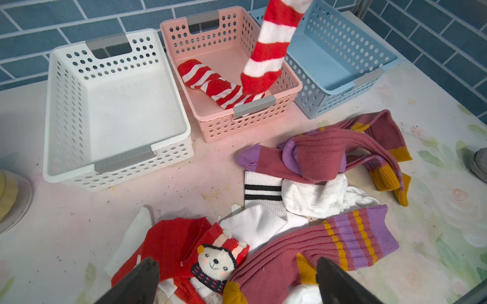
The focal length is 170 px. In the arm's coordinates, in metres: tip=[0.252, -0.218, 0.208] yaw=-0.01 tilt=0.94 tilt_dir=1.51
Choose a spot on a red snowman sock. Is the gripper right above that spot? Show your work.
Red snowman sock: at (213, 260)
Going straight down, the gripper lands at: (230, 257)
Error right in the image ≈ -0.024 m
Error up in the image ≈ -0.003 m
Image right, in the arm's axes = (cos(yaw), sin(yaw)) = (cos(-0.01), sin(-0.01)) = (1.000, -0.010)
Image up, in the arm's axes = (-sin(yaw), cos(yaw)) = (0.010, 1.000)
Move = error right × image right + error up × image up = -0.024 × (1.000, -0.010) + (-0.003) × (0.010, 1.000) = (-0.024, -0.003) m
Target = tip + move = (0.252, -0.218) + (-0.024, -0.003) = (0.228, -0.221) m
Length of the move = √((-0.024)² + (-0.003)²) = 0.024 m
Lined up (within 0.02 m)? 0.024 ≥ 0.02, so no
